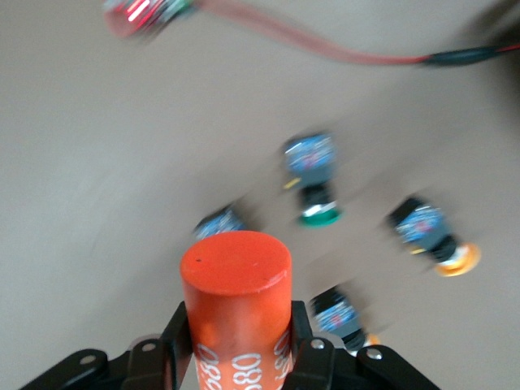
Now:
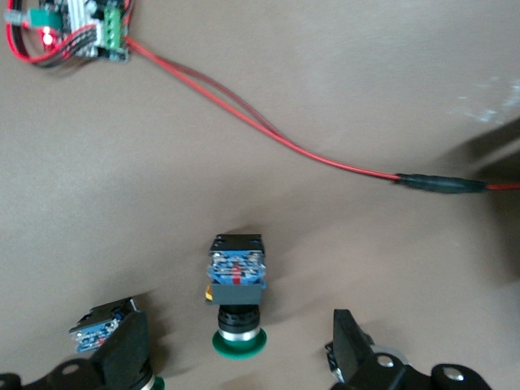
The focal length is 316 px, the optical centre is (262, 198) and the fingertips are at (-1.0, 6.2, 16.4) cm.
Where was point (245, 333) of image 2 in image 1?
[323, 206]
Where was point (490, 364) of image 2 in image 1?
out of view
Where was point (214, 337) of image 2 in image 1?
[299, 219]
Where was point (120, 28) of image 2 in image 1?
out of view
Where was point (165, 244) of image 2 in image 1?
[249, 155]
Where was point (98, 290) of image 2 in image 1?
[204, 201]
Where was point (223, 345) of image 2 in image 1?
[307, 221]
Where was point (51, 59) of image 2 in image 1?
[137, 32]
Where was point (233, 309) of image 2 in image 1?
[311, 188]
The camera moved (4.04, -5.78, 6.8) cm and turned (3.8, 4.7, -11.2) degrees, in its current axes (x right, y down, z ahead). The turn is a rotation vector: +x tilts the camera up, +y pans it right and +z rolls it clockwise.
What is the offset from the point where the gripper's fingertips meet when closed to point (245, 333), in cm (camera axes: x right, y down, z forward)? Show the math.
Same point in image 1: (323, 206)
Lens distortion: small
Corrected for the turn = (323, 206) rotated by (-3.8, -4.7, 11.2) degrees = (292, 236)
Parallax in y = 236 − 333 = -97 px
Pixels from centre = 236 − 198 = 38 px
Depth = (focal length × move down − pixels from centre × move ahead) / parallax = (316 × (-5.78) − 38 × 6.8) / (-97) = (-1826.48 − 258.4) / (-97) = -2084.88 / (-97) = 21.5 cm
Right of the camera = (x − centre x) × depth / focal length = (245 − 262) × 21.5 / 316 = -1.2 cm
Down from the camera = (y − centre y) × depth / focal length = (333 − 198) × 21.5 / 316 = 9.2 cm
Offset = (right, down, depth) − fingertips = (-1.2, 9.2, 21.5) − (-1.0, 6.2, 16.4) = (-0.2, 3.0, 5.1) cm
Between the fingers? no
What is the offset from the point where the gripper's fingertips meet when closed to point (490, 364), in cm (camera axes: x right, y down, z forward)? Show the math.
Same point in image 1: out of view, so can't triangulate
Estimated depth ≈ 25.2 cm
Right of the camera ≈ 18.4 cm
Down from the camera ≈ 13.4 cm
Offset = (right, down, depth) − fingertips = (18.4, 13.4, 25.2) − (-1.0, 6.2, 16.4) = (19.4, 7.2, 8.8) cm
Between the fingers? no
